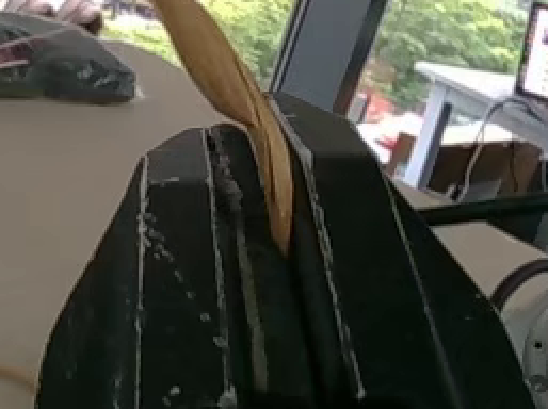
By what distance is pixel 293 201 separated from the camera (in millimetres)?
72

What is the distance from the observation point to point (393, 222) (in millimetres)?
71

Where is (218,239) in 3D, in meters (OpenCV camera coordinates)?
(-0.005, 0.003, 0.068)

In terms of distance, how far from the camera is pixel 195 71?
0.264ft

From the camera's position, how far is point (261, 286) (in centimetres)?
6.7

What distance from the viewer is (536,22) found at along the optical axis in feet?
5.048

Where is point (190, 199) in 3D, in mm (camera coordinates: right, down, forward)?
(-7, -1, 71)

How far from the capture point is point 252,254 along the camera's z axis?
2.70 inches

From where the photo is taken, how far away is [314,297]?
6.5 centimetres

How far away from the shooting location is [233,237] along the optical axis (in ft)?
0.225

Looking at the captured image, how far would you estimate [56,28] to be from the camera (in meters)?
0.738
